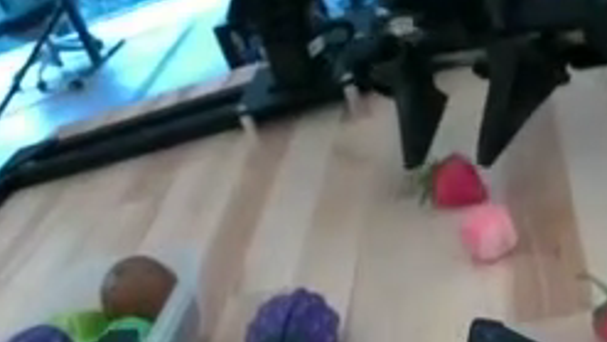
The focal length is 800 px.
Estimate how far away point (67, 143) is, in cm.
93.4
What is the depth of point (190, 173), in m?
0.758
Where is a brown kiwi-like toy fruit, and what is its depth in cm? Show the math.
Location: (136, 286)
Edge pixels: (101, 286), (173, 290)
Size in pixels = √((173 − 101)² + (290 − 286)²) = 72 px
Physical size ≈ 4.3 cm
Depth = focal length × physical size ÷ size in pixels = 800 × 4.3 ÷ 72 = 47.8 cm
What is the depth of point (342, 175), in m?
0.628
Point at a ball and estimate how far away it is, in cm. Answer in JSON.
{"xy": [291, 338], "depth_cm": 41.1}
